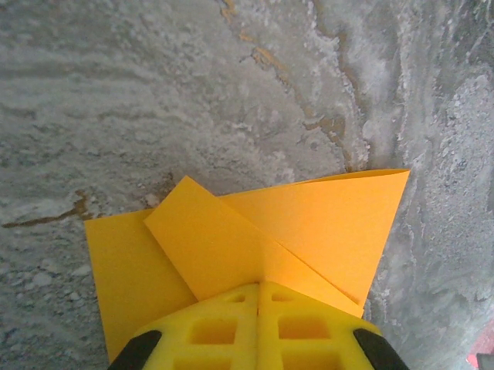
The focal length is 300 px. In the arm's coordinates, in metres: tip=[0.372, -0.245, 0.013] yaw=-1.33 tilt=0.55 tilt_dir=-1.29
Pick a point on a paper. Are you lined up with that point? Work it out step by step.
Paper: pixel (309, 223)
Spot straight below the gripper: (254, 298)
Offset right in the picture ≈ 0.017 m
Offset up in the picture ≈ 0.023 m
Picture right, in the arm's axes = (cos(yaw), sin(yaw)) = (cos(-1.33), sin(-1.33)) = (0.238, -0.971)
Picture up, in the arm's axes = (-sin(yaw), cos(yaw)) = (0.971, 0.238)
Move = offset right × picture right + offset up × picture up = 0.017 × (0.238, -0.971) + 0.023 × (0.971, 0.238) = (0.026, -0.011) m
Target = tip + move = (0.372, -0.245) + (0.026, -0.011) = (0.398, -0.256) m
Distance to move = √(0.026² + (-0.011)²) = 0.028 m
Lined up (within 0.02 m)? 0.028 ≥ 0.02, so no
